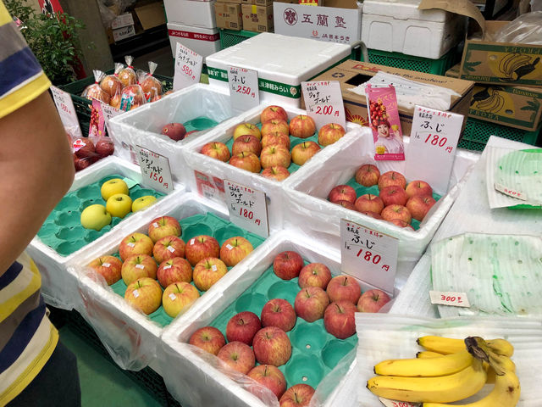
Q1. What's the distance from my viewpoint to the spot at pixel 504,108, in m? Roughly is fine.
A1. 2.34 m

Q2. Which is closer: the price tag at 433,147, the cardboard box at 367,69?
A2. the price tag

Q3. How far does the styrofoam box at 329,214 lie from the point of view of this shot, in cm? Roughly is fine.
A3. 150 cm

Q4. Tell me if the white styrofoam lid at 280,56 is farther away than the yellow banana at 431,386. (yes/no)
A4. yes

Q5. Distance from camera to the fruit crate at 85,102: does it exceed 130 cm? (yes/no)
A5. yes

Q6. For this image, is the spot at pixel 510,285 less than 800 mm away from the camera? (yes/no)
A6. no

